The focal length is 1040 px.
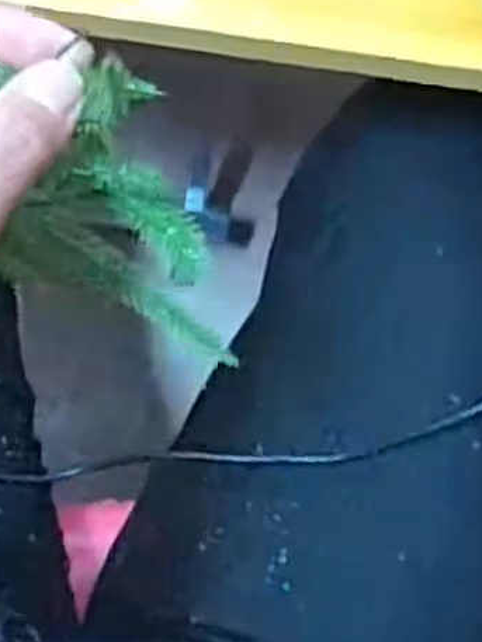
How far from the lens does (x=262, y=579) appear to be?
43.6 cm

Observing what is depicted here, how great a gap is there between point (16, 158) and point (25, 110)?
1.3cm

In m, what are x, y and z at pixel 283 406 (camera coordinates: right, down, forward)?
(0.018, 0.038, 0.476)

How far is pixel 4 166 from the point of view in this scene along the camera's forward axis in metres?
0.216

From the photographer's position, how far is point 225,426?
485 mm

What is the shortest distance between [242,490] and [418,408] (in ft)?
0.271

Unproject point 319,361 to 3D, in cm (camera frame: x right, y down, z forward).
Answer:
(3.5, 1.8, 48.3)

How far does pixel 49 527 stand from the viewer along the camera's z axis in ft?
1.592

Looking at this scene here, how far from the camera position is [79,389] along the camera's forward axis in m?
0.905

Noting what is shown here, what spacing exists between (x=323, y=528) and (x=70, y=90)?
25.6 centimetres

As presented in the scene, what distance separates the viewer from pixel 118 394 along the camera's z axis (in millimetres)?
917

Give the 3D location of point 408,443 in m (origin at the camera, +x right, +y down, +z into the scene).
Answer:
(0.068, 0.050, 0.445)

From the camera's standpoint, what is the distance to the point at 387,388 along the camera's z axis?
1.514 ft

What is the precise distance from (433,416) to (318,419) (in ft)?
0.163

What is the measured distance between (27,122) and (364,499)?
0.263m

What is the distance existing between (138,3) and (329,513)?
22.7 centimetres

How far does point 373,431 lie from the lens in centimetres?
45.2

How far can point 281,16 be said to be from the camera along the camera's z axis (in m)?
0.446
